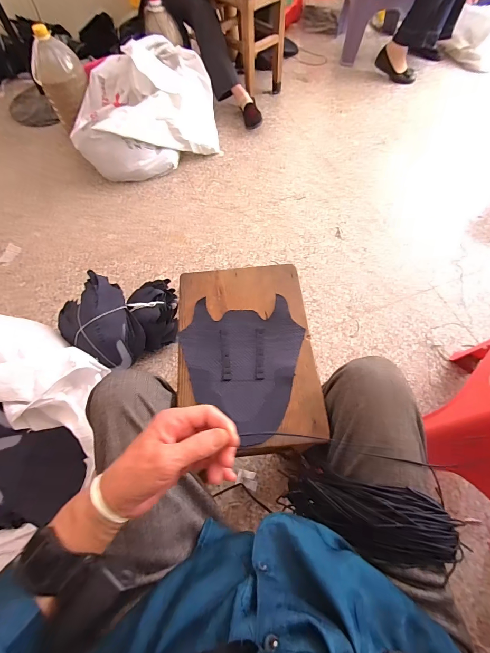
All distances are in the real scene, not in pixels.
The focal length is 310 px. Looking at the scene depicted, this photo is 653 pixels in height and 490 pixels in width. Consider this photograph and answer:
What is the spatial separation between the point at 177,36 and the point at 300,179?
83.7cm

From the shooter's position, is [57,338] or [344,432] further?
[57,338]

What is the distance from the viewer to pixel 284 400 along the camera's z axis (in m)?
0.487

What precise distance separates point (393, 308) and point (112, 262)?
3.293 feet

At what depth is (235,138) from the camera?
144.5cm

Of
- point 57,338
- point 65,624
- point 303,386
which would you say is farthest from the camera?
point 57,338

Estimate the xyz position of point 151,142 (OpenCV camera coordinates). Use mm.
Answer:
(-385, -755, 1268)

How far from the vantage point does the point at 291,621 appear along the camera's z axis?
264 mm

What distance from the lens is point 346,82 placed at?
5.520 ft

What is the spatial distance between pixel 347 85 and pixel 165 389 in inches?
76.19

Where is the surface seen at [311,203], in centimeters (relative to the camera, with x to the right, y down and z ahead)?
(26.8, -49.6, 124.9)

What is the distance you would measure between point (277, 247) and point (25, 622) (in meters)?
1.104

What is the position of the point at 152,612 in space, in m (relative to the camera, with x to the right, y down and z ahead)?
(-0.099, 0.305, 0.330)

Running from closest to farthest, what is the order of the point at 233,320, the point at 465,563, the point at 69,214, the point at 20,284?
the point at 233,320
the point at 465,563
the point at 20,284
the point at 69,214

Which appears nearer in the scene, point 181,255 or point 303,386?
point 303,386

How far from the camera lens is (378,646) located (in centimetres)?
26.6

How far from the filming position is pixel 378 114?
1488 mm

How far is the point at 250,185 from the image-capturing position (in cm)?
130.7

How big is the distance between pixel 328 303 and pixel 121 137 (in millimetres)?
1000

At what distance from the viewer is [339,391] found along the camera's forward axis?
466 mm

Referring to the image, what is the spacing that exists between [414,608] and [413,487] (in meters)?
0.122

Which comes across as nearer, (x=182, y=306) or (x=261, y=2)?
(x=182, y=306)

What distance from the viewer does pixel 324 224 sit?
1198mm
